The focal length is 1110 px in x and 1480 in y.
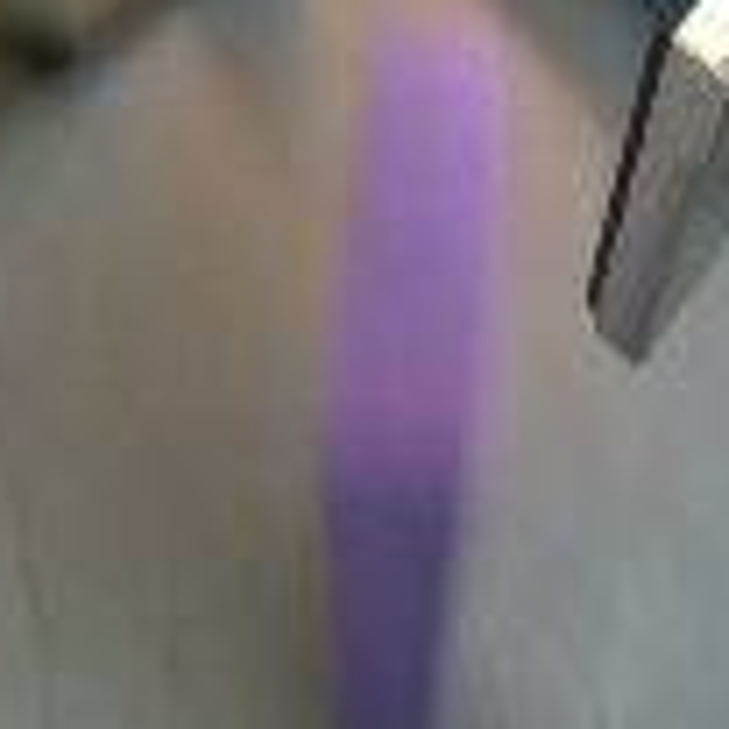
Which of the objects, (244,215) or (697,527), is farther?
(244,215)

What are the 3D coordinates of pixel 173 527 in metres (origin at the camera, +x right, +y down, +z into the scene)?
(-0.041, 0.026, 0.240)

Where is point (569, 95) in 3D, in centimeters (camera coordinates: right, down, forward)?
(5.4, -5.3, 28.7)

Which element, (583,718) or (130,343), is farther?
(130,343)

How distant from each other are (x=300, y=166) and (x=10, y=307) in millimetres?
75

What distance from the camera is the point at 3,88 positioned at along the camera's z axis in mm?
286

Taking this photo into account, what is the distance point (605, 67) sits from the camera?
291 mm

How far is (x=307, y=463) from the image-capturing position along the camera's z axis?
0.247 m

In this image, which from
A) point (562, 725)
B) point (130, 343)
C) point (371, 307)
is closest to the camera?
point (371, 307)

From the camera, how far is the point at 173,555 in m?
0.238

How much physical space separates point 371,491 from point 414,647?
4.2cm

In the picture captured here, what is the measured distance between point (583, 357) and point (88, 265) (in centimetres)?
11.9

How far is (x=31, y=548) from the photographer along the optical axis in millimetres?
238

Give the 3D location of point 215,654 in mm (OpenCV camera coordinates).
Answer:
(-31, 44, 230)

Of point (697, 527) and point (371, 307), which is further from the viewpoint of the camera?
point (697, 527)

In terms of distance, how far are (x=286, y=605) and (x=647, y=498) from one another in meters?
0.080

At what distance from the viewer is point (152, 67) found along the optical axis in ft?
0.950

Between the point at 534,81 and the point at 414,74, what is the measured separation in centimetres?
13.9

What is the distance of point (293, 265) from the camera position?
0.266 meters

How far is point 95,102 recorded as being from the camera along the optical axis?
0.285 meters

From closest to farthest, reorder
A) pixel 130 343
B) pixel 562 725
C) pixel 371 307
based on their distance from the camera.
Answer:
pixel 371 307
pixel 562 725
pixel 130 343

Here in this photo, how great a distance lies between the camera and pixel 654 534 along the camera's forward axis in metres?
0.241

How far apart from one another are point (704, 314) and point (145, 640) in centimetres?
13.8
